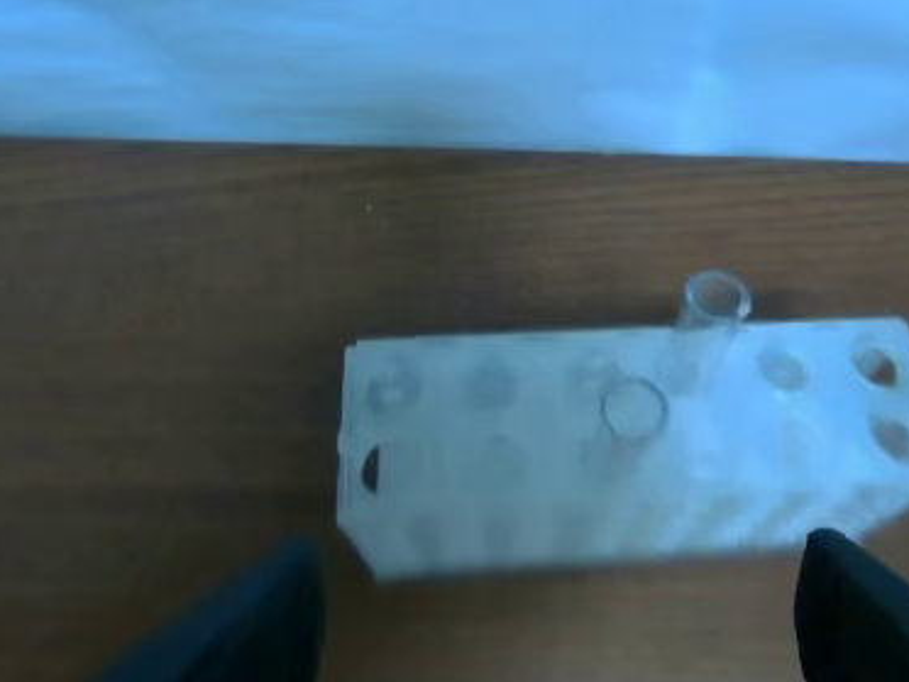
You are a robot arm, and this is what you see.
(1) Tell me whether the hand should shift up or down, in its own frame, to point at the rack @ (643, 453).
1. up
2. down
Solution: 2
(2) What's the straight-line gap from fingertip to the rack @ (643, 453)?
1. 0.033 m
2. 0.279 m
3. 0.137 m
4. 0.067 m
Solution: 3
